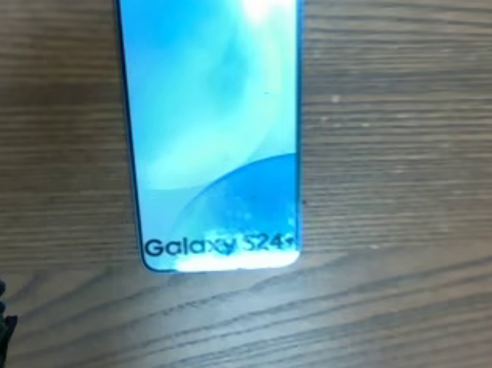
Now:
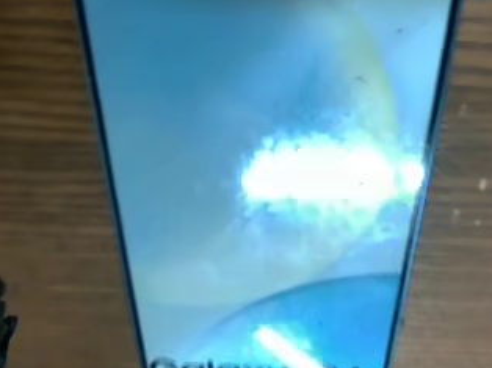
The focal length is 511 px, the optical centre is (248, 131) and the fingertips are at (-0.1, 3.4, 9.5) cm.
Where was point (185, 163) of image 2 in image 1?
[171, 84]
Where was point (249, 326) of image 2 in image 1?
[209, 204]
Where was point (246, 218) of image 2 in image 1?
[205, 118]
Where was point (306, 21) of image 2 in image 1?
[228, 5]
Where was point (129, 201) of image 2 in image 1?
[137, 112]
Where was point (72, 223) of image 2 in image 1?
[97, 141]
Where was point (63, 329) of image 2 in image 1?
[86, 229]
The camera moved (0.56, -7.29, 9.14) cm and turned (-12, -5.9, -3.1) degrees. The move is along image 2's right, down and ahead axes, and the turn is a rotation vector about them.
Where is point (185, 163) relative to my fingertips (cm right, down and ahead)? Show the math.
Match in image 1: (171, 84)
Lens distortion: small
With the camera's turn undone = (171, 84) rotated by (12, 5.9, 3.1) degrees = (228, -30)
Parallax in y = -30 − 163 = -193 px
Pixels from centre = -30 − 131 = -161 px
Depth = (focal length × move down − pixels from centre × move ahead) / parallax = (511 × (-7.29) − (-161) × 9.14) / (-193) = (-3725.19 − (-1471.54)) / (-193) = -2253.65 / (-193) = 11.7 cm
Right of the camera = (x − centre x) × depth / focal length = (185 − 248) × 11.7 / 511 = -1.4 cm
Down from the camera = (y − centre y) × depth / focal length = (163 − 131) × 11.7 / 511 = 0.7 cm
Offset = (right, down, depth) − fingertips = (-1.4, 0.7, 11.7) − (-0.1, 3.4, 9.5) = (-1.3, -2.7, 2.2) cm
Would the fingertips close on that exact spot? no
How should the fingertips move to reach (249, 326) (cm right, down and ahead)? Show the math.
Match in image 1: (209, 204)
Lens distortion: small
With the camera's turn undone = (209, 204) rotated by (12, 5.9, 3.1) degrees = (261, 96)
Parallax in y = 96 − 326 = -230 px
Pixels from centre = 96 − 131 = -35 px
Depth = (focal length × move down − pixels from centre × move ahead) / parallax = (511 × (-7.29) − (-35) × 9.14) / (-230) = (-3725.19 − (-319.9)) / (-230) = -3405.29 / (-230) = 14.8 cm
Right of the camera = (x − centre x) × depth / focal length = (249 − 248) × 14.8 / 511 = 0.0 cm
Down from the camera = (y − centre y) × depth / focal length = (326 − 131) × 14.8 / 511 = 5.6 cm
Offset = (right, down, depth) − fingertips = (0.0, 5.6, 14.8) − (-0.1, 3.4, 9.5) = (0.1, 2.2, 5.3) cm
Would the fingertips close on that exact spot? no
